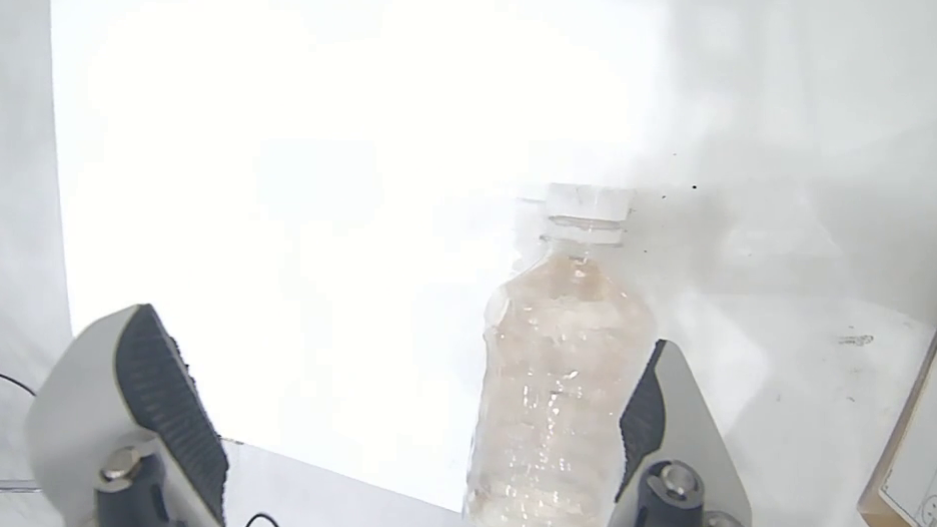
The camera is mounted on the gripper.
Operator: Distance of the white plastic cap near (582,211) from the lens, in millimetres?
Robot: 175mm
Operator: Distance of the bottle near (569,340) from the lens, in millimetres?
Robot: 185mm
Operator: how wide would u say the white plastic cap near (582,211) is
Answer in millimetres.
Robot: 20mm
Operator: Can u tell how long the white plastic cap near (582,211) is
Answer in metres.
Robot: 0.029m
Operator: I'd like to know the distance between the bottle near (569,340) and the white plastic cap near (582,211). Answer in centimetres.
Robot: 4.8cm
